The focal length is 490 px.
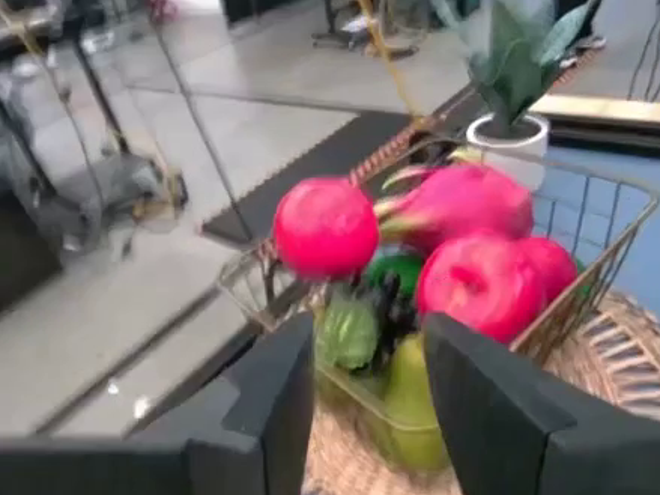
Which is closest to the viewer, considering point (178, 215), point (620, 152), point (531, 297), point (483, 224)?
point (531, 297)

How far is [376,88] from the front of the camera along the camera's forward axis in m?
3.373

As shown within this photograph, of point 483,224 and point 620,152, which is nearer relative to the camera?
point 483,224

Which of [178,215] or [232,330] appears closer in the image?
[232,330]

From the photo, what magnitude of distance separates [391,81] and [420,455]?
3.356m

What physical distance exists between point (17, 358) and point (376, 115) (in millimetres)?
2262

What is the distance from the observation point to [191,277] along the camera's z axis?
203.5 cm

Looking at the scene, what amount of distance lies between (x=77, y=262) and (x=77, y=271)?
0.094m

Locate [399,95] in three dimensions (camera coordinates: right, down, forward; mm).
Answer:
(447, -985, 3159)

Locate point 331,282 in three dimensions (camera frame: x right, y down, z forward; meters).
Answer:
(0.001, 0.026, 0.362)

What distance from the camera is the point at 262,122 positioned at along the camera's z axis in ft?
10.855

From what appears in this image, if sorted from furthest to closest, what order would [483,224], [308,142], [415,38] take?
[415,38] > [308,142] > [483,224]

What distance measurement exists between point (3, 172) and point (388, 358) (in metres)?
2.181

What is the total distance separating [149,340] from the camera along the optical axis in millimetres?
1761

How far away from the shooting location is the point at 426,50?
3.833 m

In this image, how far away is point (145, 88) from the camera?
14.453 ft

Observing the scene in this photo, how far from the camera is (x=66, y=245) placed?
2.398 metres

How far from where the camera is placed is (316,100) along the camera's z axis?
3419 millimetres

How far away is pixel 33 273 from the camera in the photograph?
83.99 inches

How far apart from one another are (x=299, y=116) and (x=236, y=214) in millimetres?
1164

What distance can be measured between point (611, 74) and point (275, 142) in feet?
6.587

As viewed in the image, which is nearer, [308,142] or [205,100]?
[308,142]

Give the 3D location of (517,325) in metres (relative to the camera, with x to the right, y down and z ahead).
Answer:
(0.111, 0.046, 0.288)
